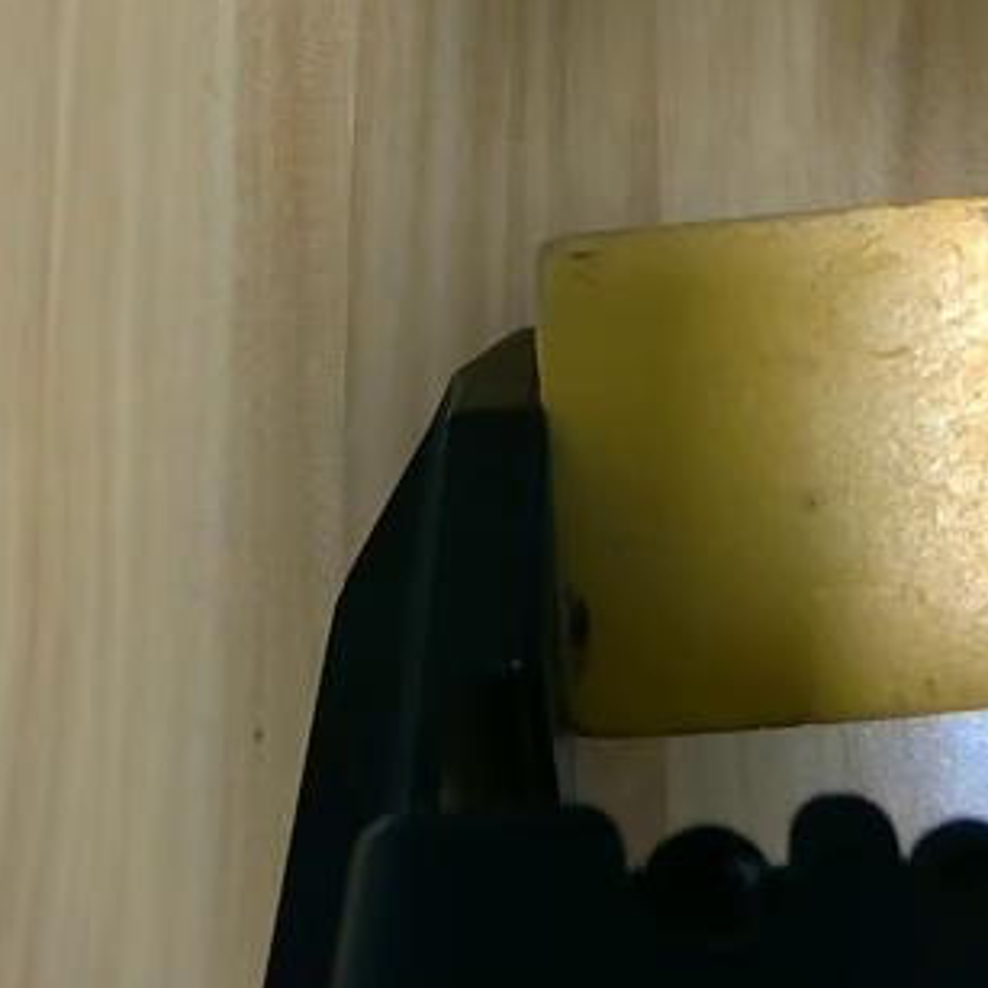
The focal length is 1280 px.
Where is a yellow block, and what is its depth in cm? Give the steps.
Position in the image: (809, 461)
Opposite edges: (783, 221), (825, 718)
Span in pixels = sqrt((825 - 783)^2 + (718 - 221)^2) = 499 px
Physical span: about 3.9 cm
Distance from the camera = focal length * physical span / span in pixels = 1280 * 3.9 / 499 = 10.0 cm
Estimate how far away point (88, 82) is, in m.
0.248
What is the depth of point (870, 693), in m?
0.098
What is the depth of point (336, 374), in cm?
23.2
